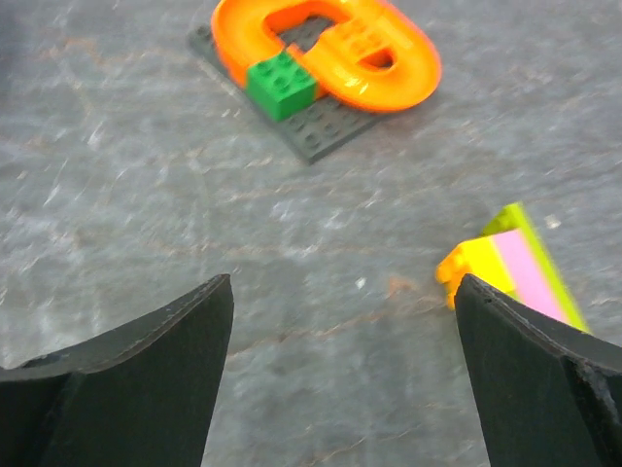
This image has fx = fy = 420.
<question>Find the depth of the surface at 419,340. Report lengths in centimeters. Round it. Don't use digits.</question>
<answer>twenty-two centimetres</answer>
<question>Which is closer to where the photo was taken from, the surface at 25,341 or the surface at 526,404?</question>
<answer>the surface at 526,404</answer>
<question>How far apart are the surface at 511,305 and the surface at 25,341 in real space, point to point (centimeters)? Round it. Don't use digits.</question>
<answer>twenty centimetres</answer>
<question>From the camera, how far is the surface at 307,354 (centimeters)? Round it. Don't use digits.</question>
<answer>twenty-one centimetres</answer>
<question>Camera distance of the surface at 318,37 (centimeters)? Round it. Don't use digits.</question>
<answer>thirty centimetres</answer>
